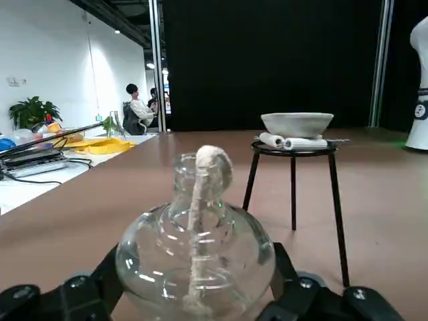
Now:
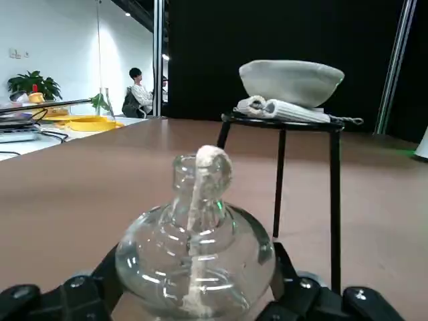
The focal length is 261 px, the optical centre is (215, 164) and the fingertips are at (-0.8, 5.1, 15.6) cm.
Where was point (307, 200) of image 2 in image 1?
[314, 198]
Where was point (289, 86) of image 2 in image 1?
[298, 128]
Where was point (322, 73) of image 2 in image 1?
[319, 118]
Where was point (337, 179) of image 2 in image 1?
[336, 192]
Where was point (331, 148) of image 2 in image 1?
[330, 166]
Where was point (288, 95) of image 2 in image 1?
[298, 133]
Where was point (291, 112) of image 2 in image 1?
[301, 144]
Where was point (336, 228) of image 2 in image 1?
[340, 227]
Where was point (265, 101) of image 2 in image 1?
[284, 139]
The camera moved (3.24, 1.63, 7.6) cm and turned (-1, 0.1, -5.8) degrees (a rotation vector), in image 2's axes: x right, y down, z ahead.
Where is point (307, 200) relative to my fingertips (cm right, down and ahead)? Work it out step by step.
Match in image 1: (314, 198)
Lens distortion: small
With the camera's turn undone = (314, 198) rotated by (1, -0.1, 5.8) degrees = (310, 203)
Parallax in x = 310 − 307 = 3 px, too small to triangulate
Estimated depth ≈ 37.5 cm
Right of the camera = (x − centre x) × depth ÷ focal length = (307 − 215) × 37.5 ÷ 261 = 13.2 cm
Down from the camera = (y − centre y) × depth ÷ focal length = (200 − 164) × 37.5 ÷ 261 = 5.2 cm
From the fingertips = (right, down, depth) − fingertips = (13.2, 5.2, 37.5) − (-0.8, 5.1, 15.6) = (14.0, 0.1, 21.9) cm
Between the fingers? no
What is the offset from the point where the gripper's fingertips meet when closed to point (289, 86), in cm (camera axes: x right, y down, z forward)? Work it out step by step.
Match in image 1: (298, 128)
Lens distortion: small
With the camera's turn undone = (298, 128) rotated by (1, -0.1, 5.8) degrees = (301, 132)
Parallax in y = 132 − 86 = 46 px
Pixels from centre = 132 − 164 = -32 px
Depth = (focal length × move down − pixels from centre × move ahead) ÷ parallax = (261 × 1.63 − (-32) × 7.6) ÷ 46 = (425.43 − (-243.2)) ÷ 46 = 668.63 ÷ 46 = 14.5 cm
Right of the camera = (x − centre x) × depth ÷ focal length = (289 − 215) × 14.5 ÷ 261 = 4.1 cm
Down from the camera = (y − centre y) × depth ÷ focal length = (86 − 164) × 14.5 ÷ 261 = -4.3 cm
From the fingertips = (right, down, depth) − fingertips = (4.1, -4.3, 14.5) − (-0.8, 5.1, 15.6) = (4.9, -9.4, -1.1) cm
Between the fingers? no
